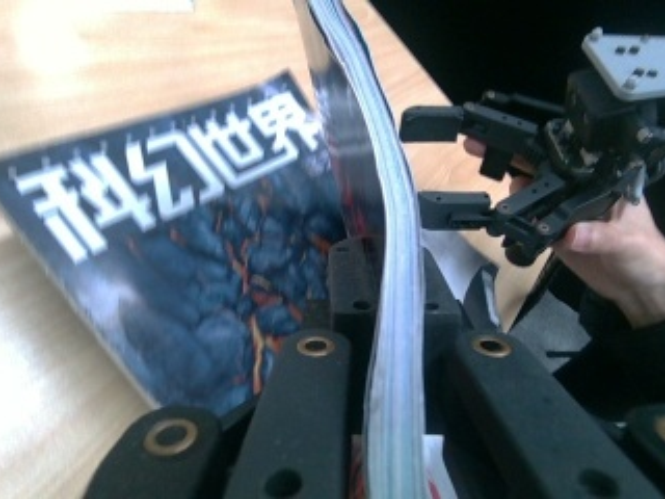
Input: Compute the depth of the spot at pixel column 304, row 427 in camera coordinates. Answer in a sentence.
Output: I'd estimate 0.056 m.
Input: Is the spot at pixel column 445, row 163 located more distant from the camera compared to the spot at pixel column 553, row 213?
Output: Yes
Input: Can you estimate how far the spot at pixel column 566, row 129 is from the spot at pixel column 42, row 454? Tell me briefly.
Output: Just about 0.321 m.
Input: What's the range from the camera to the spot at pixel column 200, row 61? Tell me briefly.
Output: About 0.344 m.
